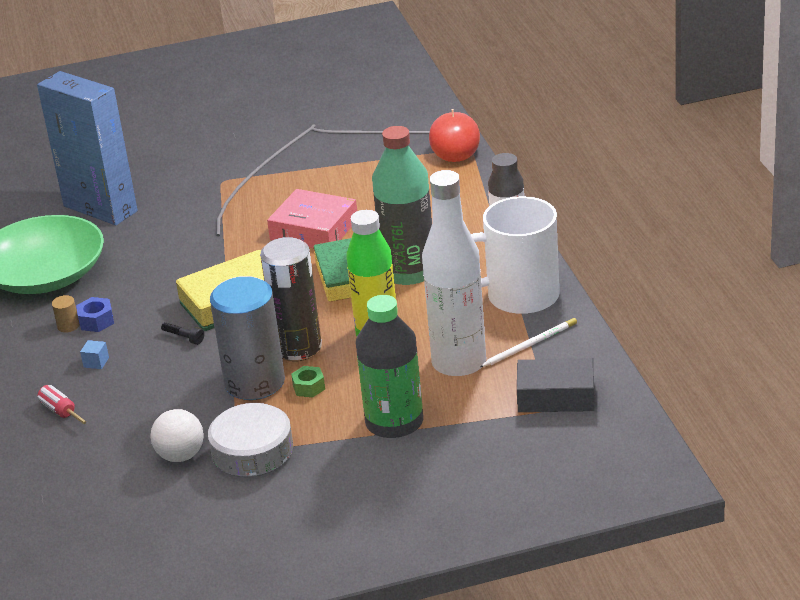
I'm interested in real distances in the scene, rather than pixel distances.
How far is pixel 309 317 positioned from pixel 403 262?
16.7 centimetres

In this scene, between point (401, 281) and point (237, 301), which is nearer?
point (237, 301)

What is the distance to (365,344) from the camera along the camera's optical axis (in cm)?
183.8

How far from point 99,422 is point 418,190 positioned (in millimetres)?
439

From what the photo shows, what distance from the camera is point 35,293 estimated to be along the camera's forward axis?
214.2 cm

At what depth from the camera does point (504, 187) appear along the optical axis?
2.14 m

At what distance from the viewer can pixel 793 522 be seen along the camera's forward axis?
300.0 centimetres

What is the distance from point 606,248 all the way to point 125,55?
4.435 ft

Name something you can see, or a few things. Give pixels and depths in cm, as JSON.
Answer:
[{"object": "box", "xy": [555, 385], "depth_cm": 188.8}, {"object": "ball", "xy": [177, 435], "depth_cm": 185.2}]

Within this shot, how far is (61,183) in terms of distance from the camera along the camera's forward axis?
90.78 inches

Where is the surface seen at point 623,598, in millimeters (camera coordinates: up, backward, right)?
(-473, -2888, 354)

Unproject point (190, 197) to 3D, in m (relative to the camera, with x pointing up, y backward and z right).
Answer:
(0.131, -2.323, -0.267)

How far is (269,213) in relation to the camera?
227.4 cm

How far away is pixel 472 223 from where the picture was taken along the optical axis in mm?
2216

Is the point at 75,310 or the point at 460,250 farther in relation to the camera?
the point at 75,310

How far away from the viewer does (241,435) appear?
6.092ft

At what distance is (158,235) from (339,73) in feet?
1.48

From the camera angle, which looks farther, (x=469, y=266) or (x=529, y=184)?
(x=529, y=184)
